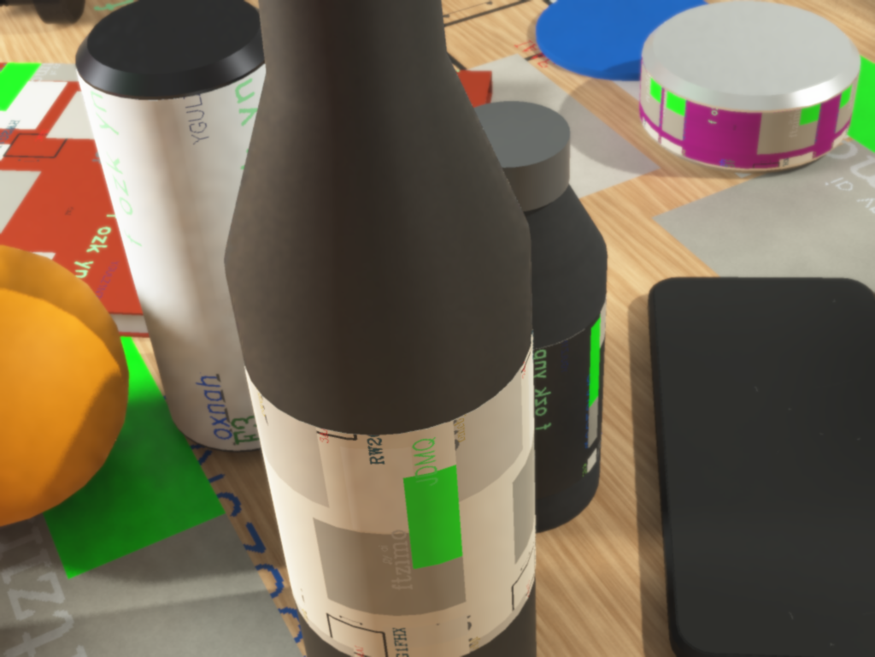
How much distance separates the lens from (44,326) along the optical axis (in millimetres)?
347

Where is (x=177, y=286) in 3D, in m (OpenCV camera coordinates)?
(-0.072, -0.012, 0.353)

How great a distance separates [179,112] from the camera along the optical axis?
31.6 cm

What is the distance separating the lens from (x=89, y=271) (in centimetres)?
45.8

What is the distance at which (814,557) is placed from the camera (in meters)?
0.346

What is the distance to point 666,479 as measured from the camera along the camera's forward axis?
37.1cm

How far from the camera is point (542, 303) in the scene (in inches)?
12.37

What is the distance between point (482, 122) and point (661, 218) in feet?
0.601

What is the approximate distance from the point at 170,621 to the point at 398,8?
21.1 cm

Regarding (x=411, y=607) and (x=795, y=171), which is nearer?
(x=411, y=607)

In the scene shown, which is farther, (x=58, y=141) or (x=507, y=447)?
(x=58, y=141)

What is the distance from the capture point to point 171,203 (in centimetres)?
33.4

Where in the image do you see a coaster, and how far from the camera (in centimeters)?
(603,34), 58.3 centimeters

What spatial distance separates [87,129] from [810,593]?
0.349 m

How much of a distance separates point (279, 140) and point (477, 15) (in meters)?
0.414

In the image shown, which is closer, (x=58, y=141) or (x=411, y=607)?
(x=411, y=607)

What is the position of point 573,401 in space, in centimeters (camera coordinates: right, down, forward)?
(3.6, 2.0, 34.0)

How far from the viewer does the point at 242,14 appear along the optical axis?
0.335 meters
